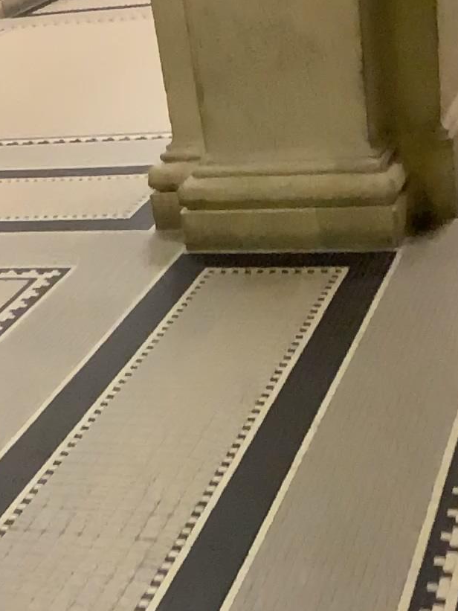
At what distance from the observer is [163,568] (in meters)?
2.26

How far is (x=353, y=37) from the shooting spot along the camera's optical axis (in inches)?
137

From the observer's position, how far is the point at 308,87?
359 cm

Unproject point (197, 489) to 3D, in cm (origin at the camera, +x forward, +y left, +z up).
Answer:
(250, 7, -39)

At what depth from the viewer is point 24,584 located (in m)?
2.27

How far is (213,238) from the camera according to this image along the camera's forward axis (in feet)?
12.4

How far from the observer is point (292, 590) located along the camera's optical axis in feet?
7.02

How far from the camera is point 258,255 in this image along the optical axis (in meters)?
3.71

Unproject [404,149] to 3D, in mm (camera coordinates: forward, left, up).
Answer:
(3719, -538, 476)

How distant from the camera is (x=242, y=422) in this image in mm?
2747

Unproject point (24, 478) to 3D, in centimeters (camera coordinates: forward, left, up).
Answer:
(265, 46, -39)

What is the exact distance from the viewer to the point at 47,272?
12.6 ft
